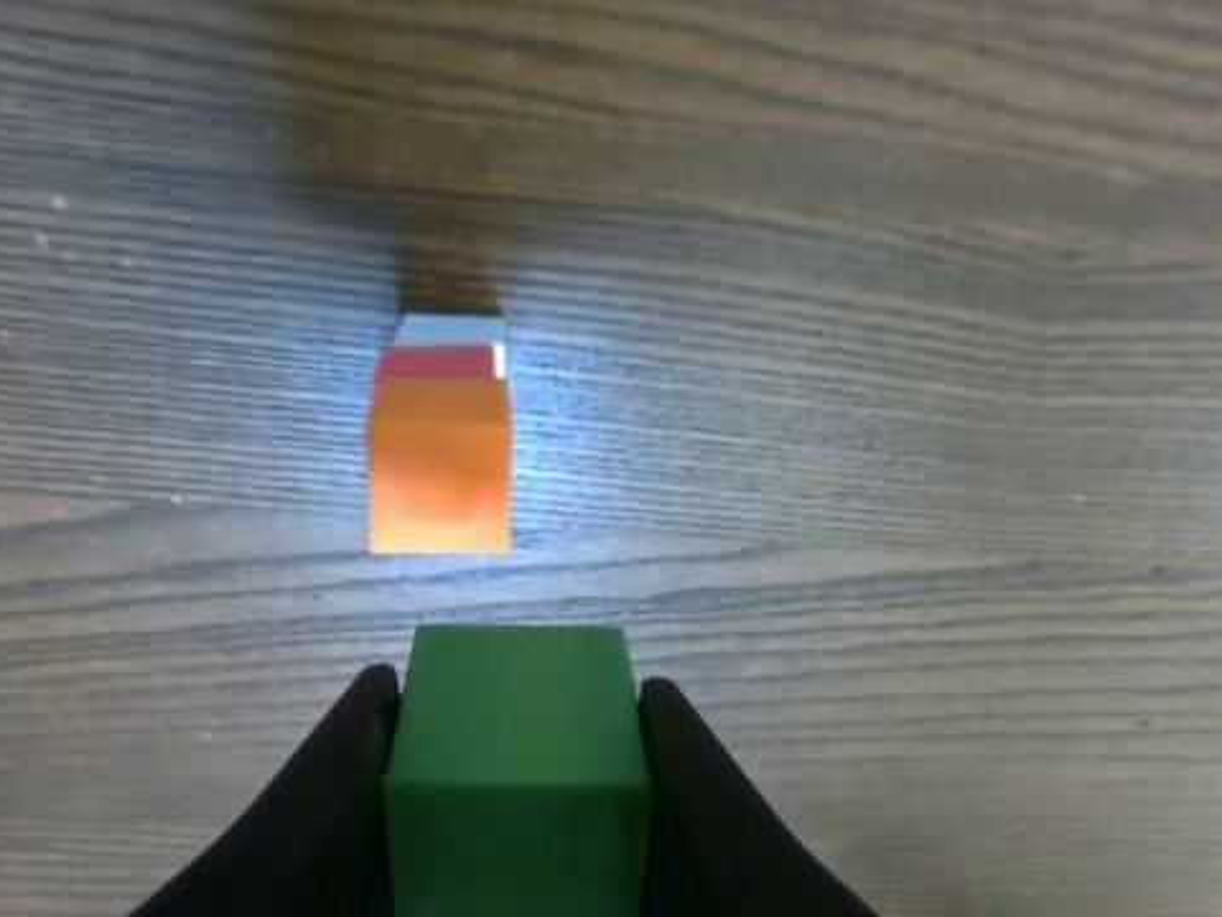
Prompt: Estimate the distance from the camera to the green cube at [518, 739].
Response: 8.5 cm

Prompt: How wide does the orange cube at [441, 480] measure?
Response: 2.5 cm

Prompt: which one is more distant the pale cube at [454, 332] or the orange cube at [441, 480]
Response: the pale cube

